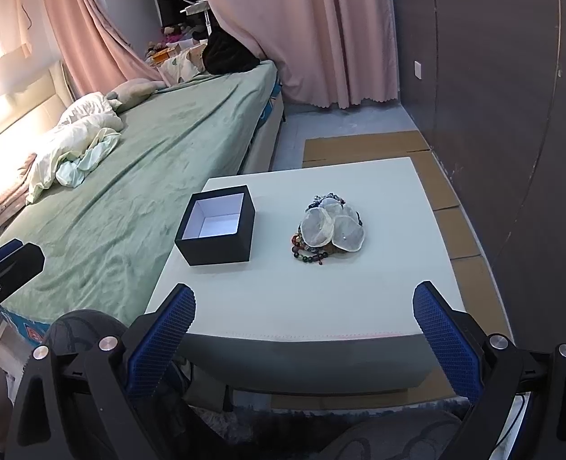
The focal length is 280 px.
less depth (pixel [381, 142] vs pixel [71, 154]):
pixel [71, 154]
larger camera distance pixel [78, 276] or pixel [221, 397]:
pixel [221, 397]
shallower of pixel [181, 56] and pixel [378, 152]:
pixel [378, 152]
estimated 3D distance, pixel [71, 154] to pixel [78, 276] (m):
0.8
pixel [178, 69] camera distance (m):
1.7
